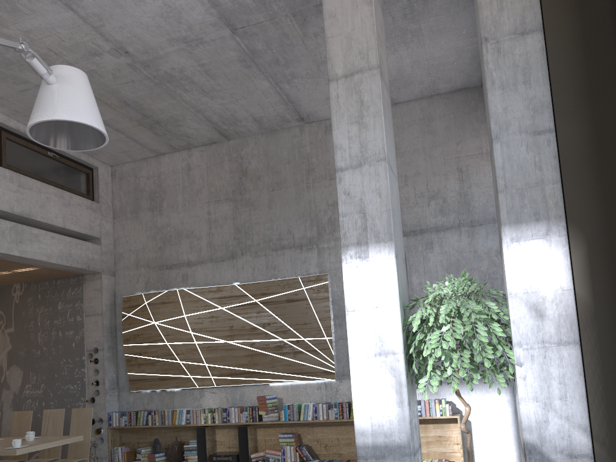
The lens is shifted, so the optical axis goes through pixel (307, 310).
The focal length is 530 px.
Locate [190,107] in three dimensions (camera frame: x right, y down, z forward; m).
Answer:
(-1.59, -2.74, 7.14)

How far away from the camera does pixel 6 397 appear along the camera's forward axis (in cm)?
892

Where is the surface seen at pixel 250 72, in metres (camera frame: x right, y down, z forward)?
(-0.69, -2.88, 6.38)

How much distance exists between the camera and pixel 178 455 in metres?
7.99

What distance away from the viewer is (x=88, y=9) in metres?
5.08

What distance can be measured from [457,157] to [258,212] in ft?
9.70

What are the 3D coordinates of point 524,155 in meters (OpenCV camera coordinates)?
(1.48, -1.06, 3.62)

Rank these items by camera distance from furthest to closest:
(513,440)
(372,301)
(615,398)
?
(513,440)
(372,301)
(615,398)

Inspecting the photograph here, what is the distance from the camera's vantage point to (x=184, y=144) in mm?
8275

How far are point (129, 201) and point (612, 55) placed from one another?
7.28 metres

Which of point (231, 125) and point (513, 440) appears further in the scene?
point (231, 125)

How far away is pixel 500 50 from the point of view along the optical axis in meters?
3.72

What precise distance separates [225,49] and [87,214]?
3.77 meters

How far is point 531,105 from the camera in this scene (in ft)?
11.9

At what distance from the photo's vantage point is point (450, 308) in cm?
364

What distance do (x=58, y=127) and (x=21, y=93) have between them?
4369 millimetres

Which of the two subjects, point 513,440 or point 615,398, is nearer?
point 615,398

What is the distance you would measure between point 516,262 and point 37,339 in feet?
26.0

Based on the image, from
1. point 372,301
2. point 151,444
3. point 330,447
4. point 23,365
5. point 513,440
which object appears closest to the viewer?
point 372,301

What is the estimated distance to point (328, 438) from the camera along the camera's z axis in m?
7.41

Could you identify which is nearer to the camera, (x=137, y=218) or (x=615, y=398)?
(x=615, y=398)

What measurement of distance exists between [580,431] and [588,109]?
6.96 feet

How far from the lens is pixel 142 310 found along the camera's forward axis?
819cm
